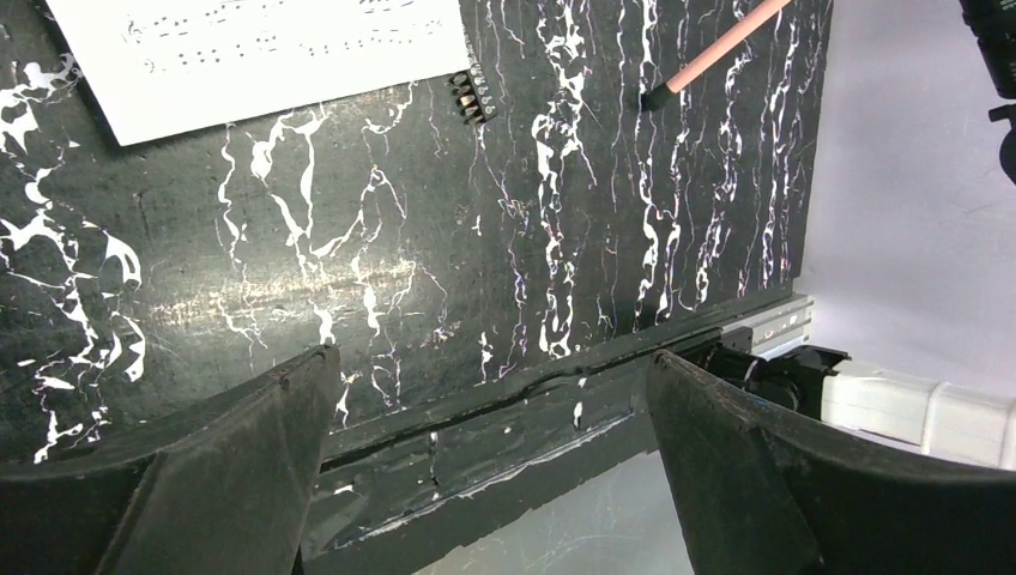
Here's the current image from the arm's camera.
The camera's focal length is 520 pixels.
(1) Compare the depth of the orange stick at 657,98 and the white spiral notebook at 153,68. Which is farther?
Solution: orange stick
